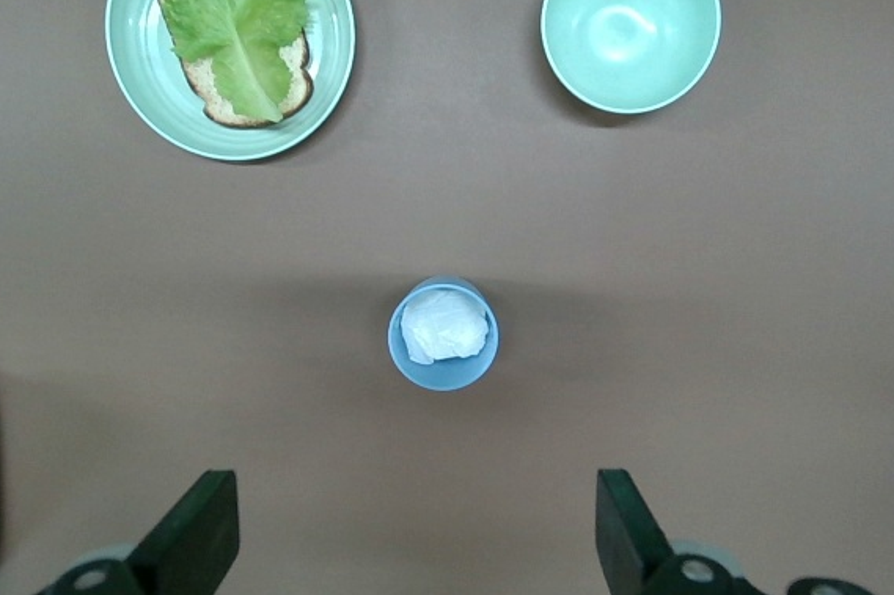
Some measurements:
Depth of the lettuce leaf from the viewer?
Options: 113.9cm | 30.1cm | 46.9cm | 73.1cm
46.9cm
Find the true width of the white tissue.
Options: 6.5cm | 1.2cm | 3.8cm | 2.2cm
6.5cm
How much distance lies between the mint-green bowl seen at (632, 7) and the lettuce leaf seen at (234, 3), point to point?
Options: 31.4cm | 65.4cm | 283.6cm | 136.2cm
31.4cm
